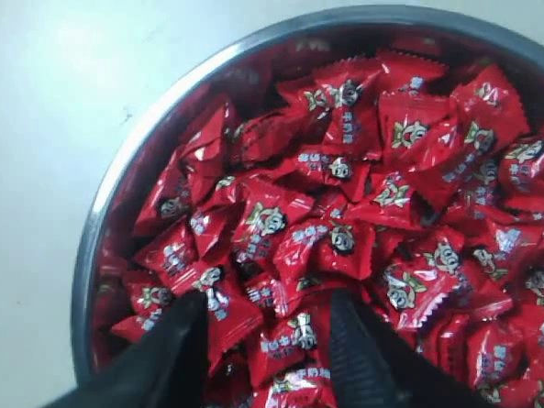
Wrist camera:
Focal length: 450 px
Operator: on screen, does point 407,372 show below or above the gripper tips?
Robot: below
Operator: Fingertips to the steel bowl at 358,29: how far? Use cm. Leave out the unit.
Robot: 12.3
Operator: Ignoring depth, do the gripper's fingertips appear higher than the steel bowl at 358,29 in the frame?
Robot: no
